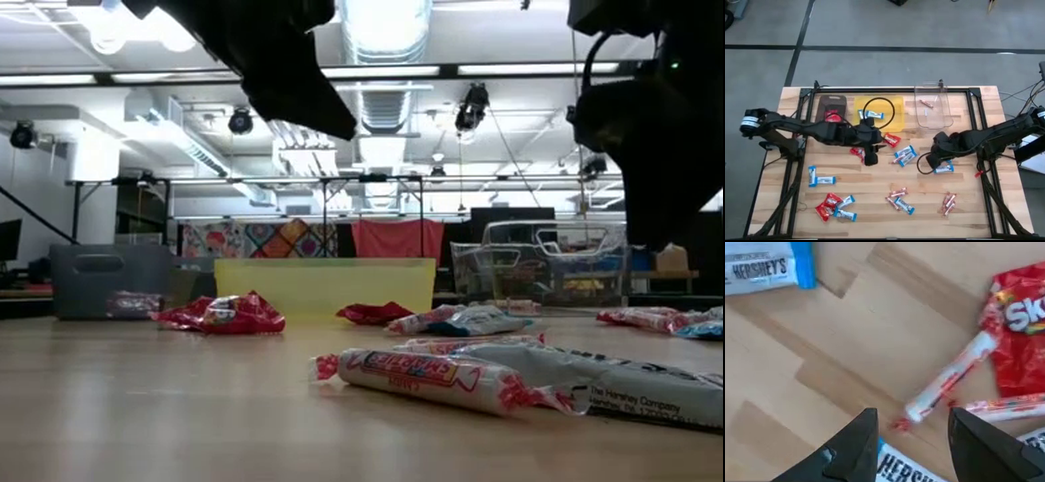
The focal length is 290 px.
Looking down the gripper's axis, the fingertips are behind the blue bar at (916, 479) by 0.042 m.
For pointing at the blue bar at (916, 479), the required shift in the wrist image is down.
